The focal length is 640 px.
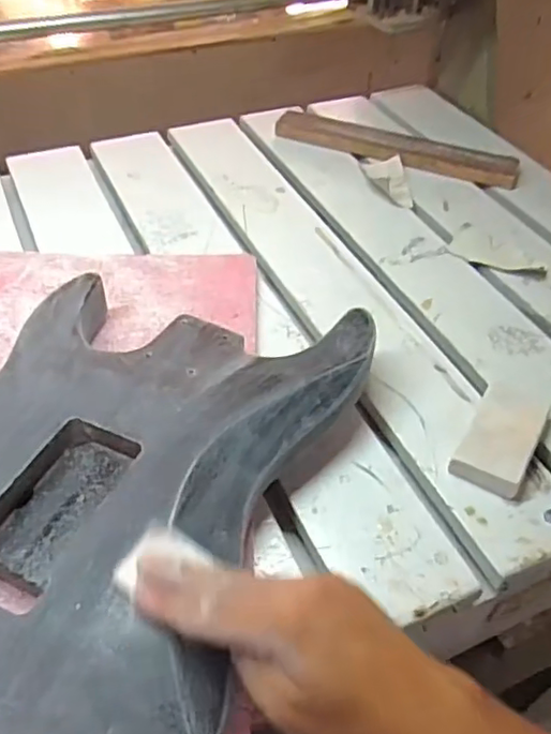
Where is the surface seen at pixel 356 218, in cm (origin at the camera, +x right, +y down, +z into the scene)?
(9.1, -16.6, 73.0)

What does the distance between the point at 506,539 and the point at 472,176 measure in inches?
19.02

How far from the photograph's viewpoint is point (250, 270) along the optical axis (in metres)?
0.63

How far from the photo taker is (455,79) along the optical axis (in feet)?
2.96

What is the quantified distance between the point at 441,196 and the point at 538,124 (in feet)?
2.65

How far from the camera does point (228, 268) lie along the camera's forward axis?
62.7 cm

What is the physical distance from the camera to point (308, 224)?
0.71 m

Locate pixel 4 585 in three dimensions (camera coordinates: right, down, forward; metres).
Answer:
(-0.169, 0.137, 0.394)

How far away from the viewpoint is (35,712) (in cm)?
30.6

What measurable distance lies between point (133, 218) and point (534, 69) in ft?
3.33

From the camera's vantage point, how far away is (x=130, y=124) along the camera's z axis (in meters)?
0.99

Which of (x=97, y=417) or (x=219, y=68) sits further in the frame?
(x=219, y=68)

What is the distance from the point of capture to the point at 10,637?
1.084ft

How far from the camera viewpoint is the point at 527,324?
604 mm

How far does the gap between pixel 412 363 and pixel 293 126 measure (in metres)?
0.42

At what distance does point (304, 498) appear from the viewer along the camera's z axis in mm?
463

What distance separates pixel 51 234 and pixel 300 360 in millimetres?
353

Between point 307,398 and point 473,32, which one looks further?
point 473,32

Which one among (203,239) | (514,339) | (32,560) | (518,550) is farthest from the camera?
(203,239)

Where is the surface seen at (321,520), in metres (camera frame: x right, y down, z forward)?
(0.032, 0.108, 0.450)

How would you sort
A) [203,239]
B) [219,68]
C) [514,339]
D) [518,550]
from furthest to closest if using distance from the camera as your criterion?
[219,68] → [203,239] → [514,339] → [518,550]

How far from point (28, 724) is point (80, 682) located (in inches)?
1.15

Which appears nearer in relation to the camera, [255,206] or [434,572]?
[434,572]
